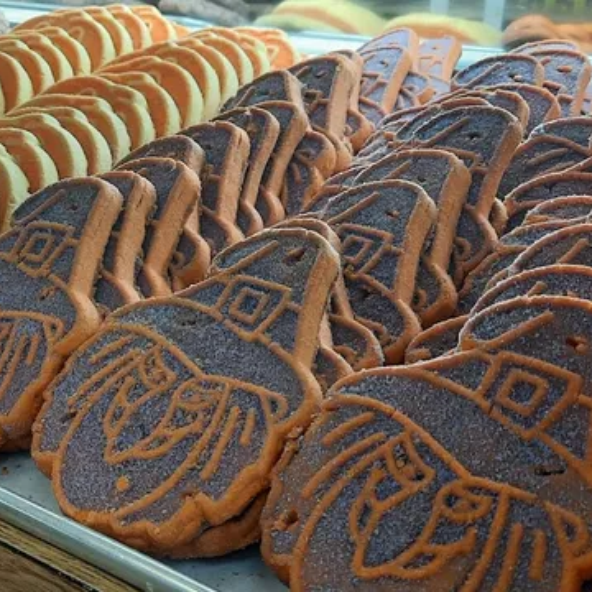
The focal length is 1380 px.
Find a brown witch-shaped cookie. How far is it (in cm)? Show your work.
Position in the image: (191, 397)
Opposite edges: (79, 518), (329, 245)
Apparent size = sqrt((329 - 79)^2 + (518 - 245)^2) = 370 px
Physical size: about 11.0 cm
Depth = focal length * physical size / apparent size = 1380 * 11.0 / 370 = 41.0 cm
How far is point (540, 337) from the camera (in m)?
0.373
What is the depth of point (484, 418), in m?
0.369
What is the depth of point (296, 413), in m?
0.397
